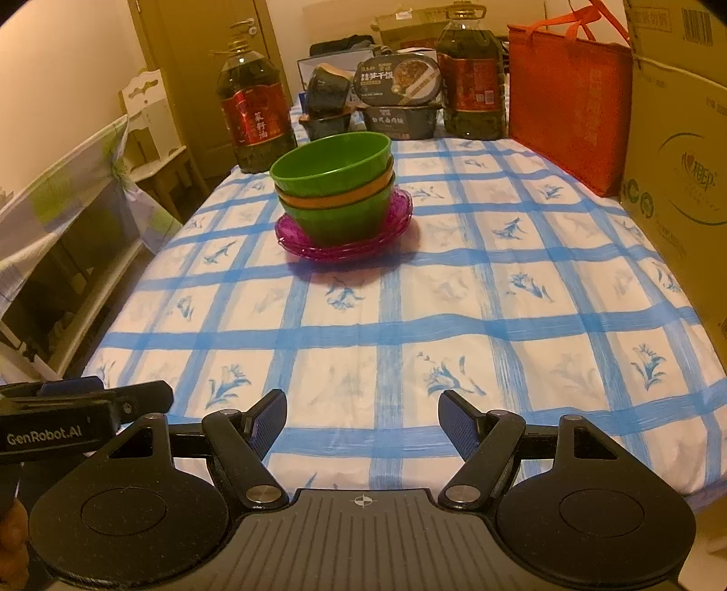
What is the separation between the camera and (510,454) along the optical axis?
0.230ft

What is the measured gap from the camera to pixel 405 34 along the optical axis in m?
1.225

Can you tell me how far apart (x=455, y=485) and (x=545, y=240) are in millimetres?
434

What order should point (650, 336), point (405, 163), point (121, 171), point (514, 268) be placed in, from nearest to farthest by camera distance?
1. point (650, 336)
2. point (514, 268)
3. point (405, 163)
4. point (121, 171)

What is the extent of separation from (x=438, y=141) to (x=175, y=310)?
25.41 inches

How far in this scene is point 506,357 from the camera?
0.290m

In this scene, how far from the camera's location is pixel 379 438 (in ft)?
0.889

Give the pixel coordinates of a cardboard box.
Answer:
[682, 150]

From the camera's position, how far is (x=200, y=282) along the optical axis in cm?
46.5

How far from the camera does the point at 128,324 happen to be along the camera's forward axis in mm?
434

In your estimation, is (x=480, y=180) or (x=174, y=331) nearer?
(x=174, y=331)

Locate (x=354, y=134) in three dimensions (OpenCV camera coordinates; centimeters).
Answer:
(-0.9, -24.4, 41.8)

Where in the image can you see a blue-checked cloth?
[455,319]

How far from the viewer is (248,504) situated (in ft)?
0.177

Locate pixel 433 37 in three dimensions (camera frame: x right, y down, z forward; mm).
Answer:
(349, -1340, 1215)

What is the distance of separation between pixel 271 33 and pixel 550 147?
1801 mm

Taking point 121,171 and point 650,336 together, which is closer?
point 650,336

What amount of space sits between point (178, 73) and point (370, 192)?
2.174 meters

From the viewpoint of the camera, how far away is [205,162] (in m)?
2.088

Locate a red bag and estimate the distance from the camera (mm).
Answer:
(568,100), 438 mm
